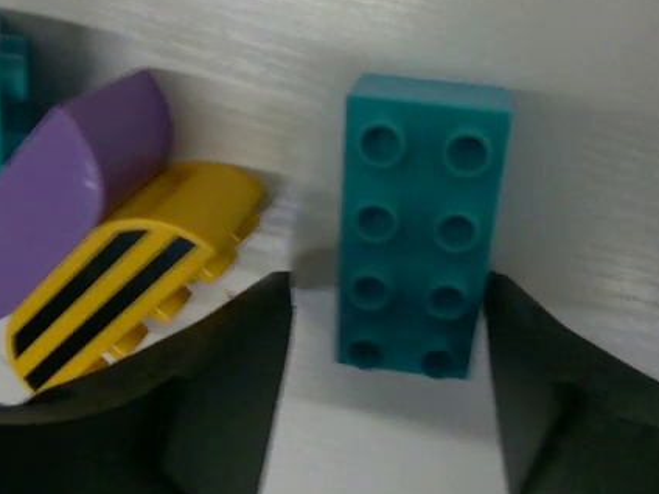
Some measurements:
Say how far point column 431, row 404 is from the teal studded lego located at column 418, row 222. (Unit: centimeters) Estimated: 6.7 cm.
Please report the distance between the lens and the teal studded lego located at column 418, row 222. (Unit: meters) Estimated at 0.120 m.
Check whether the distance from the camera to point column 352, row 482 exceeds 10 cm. Yep.
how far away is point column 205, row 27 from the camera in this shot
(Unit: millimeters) Point column 205, row 27 sits about 131 mm away.
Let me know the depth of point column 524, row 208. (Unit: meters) Close to 0.135 m.
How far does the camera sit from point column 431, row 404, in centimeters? 16.6 cm or so.
